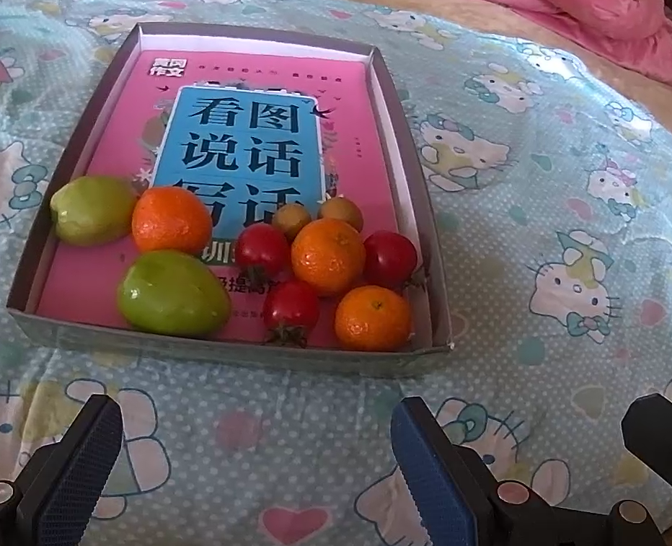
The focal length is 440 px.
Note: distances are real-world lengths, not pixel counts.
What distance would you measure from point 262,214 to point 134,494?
0.18m

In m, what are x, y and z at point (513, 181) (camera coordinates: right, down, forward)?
(0.158, -0.080, 0.366)

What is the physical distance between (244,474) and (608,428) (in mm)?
236

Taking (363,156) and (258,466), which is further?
(363,156)

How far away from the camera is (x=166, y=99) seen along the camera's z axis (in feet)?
1.04

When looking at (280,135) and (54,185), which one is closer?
(54,185)

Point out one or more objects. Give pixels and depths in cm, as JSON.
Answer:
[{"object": "pale blue cartoon-cat sheet", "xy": [523, 238], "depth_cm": 33.2}, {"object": "shallow grey cardboard tray", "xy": [403, 130], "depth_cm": 31.5}, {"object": "pink book", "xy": [247, 138], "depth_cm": 30.6}]

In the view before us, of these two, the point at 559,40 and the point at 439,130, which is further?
the point at 559,40

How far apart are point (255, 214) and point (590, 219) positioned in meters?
0.31

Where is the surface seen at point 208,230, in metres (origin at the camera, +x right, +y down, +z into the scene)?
(-0.067, -0.023, 0.227)

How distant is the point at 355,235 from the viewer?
0.24 meters

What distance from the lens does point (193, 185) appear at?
10.68 inches

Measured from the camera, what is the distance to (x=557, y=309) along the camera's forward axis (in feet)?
0.98

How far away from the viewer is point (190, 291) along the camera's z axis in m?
0.19

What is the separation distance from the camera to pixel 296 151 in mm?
310

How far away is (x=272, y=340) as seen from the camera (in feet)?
0.72

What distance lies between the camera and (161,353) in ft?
0.67
